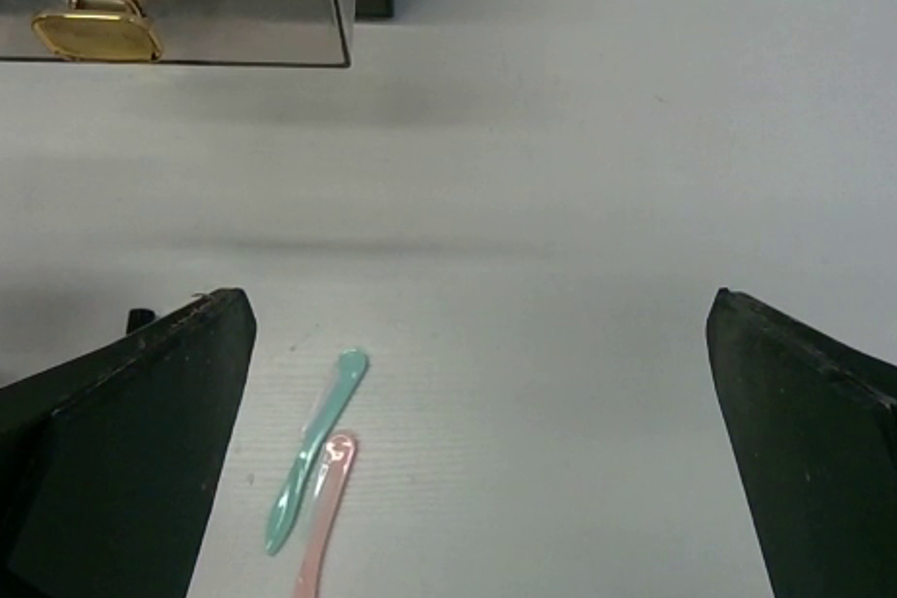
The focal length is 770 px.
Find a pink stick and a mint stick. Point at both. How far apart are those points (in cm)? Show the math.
Pink stick: pixel (319, 542), depth ~ 36.8 cm
Mint stick: pixel (303, 463), depth ~ 38.3 cm
Offset in the image plane ~ 3.5 cm
Depth offset = 38.3 - 36.8 = 1.5 cm
Distance = sqrt(offset in the image plane**2 + depth offset**2) = sqrt(3.5**2 + 1.5**2) = 3.8 cm
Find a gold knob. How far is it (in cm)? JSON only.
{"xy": [94, 28], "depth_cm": 24.5}
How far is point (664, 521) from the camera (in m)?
0.381
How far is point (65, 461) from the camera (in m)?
0.085
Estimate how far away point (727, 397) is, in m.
0.137
